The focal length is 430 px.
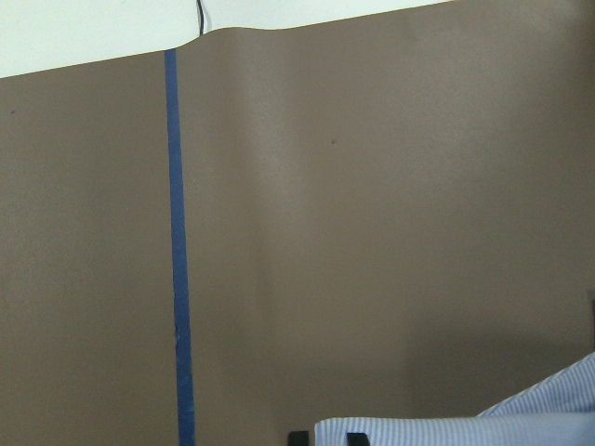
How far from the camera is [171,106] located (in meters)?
0.34

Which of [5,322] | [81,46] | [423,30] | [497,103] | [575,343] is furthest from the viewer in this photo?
[81,46]

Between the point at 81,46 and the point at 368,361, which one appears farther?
the point at 81,46

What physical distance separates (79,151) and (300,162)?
0.563ft

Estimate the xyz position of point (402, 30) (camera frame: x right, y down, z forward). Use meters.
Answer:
(0.085, -0.159, 0.352)

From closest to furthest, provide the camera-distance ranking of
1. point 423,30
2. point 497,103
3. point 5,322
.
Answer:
point 5,322 → point 497,103 → point 423,30

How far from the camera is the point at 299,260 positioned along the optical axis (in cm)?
28.7

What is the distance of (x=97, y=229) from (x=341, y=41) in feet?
0.79

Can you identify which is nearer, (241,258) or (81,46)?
(241,258)

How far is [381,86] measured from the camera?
33.3cm

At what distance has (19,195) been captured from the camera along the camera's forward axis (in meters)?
0.32

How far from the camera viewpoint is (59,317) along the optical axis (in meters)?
0.29

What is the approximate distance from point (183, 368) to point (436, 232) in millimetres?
184

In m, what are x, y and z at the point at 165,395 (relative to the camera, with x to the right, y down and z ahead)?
(-0.081, 0.103, 0.262)

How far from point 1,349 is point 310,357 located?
20.3cm

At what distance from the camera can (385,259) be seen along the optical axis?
0.28m

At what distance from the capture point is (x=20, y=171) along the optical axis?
33.0cm

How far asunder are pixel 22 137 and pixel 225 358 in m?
0.24

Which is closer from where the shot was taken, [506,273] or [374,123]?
[506,273]

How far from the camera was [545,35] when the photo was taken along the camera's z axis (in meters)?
0.34

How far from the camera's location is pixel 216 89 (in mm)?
344

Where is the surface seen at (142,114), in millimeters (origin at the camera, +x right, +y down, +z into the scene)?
(-123, -88, 342)

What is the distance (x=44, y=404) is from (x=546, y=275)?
1.061ft
